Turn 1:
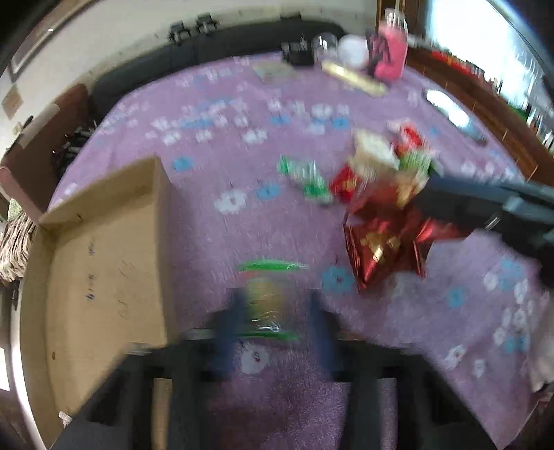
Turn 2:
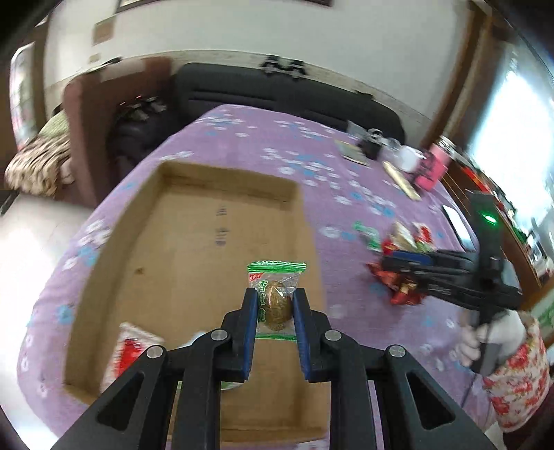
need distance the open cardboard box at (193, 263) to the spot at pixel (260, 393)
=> about 14.3 cm
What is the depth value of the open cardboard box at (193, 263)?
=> about 21.0 cm
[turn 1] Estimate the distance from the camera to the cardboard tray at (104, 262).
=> about 14.7 cm
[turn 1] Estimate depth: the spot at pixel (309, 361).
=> about 11.1 cm
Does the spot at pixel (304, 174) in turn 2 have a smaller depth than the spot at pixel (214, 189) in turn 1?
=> no
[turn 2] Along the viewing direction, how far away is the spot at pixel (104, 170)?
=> about 96.4 cm
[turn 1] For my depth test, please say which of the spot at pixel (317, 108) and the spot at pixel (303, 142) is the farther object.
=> the spot at pixel (317, 108)
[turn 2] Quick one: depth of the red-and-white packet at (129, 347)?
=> about 12.7 cm
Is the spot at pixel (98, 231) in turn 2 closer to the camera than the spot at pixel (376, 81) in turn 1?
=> yes
